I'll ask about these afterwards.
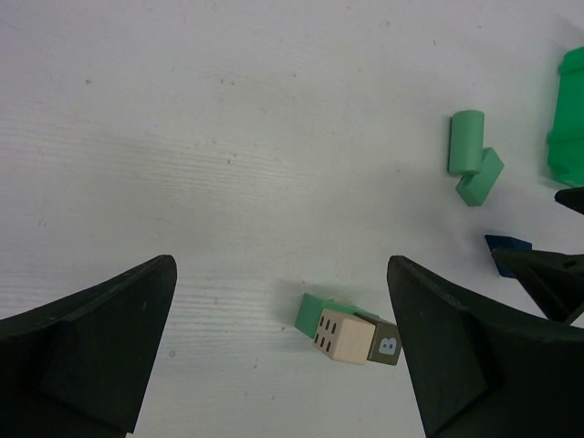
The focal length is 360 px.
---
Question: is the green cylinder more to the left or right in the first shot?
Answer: right

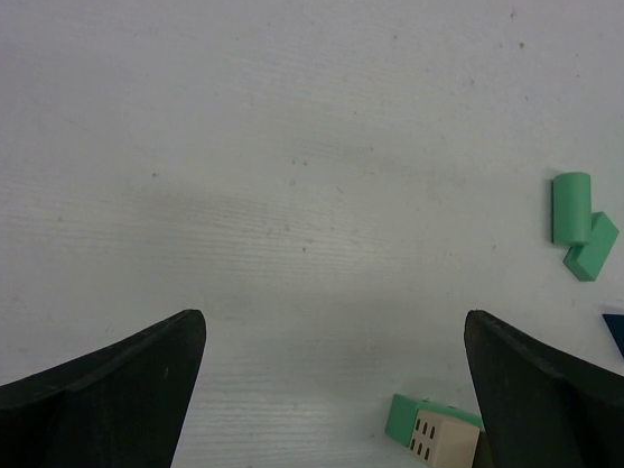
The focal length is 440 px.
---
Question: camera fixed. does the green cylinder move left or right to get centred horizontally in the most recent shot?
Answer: left

